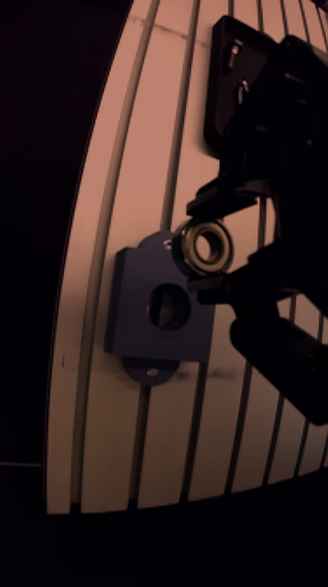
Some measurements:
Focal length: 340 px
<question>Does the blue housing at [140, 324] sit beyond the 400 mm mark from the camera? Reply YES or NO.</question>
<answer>NO</answer>
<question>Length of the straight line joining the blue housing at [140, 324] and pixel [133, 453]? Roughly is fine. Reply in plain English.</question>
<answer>114 mm or so.</answer>
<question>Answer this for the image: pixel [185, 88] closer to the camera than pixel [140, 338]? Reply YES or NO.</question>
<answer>NO</answer>
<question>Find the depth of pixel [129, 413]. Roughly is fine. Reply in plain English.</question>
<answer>Roughly 252 mm from the viewpoint.</answer>
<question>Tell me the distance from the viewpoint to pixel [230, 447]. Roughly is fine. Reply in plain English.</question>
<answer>Around 293 mm.</answer>
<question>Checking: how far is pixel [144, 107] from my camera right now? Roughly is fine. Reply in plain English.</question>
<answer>Maybe 257 mm.</answer>
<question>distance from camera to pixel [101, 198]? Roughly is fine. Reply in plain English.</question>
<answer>Maybe 243 mm.</answer>
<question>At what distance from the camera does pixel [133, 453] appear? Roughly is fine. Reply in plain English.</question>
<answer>About 259 mm.</answer>
